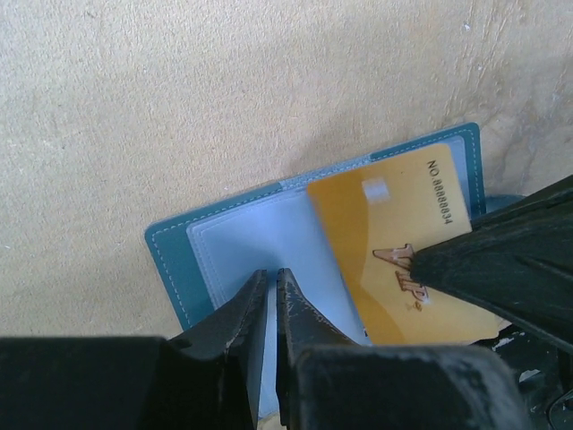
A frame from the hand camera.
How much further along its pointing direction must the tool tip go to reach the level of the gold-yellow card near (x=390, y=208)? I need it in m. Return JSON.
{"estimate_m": 0.006}

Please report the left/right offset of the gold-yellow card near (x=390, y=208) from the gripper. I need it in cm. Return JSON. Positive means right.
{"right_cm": 4.5}

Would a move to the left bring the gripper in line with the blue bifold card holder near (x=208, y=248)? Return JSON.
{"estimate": true}

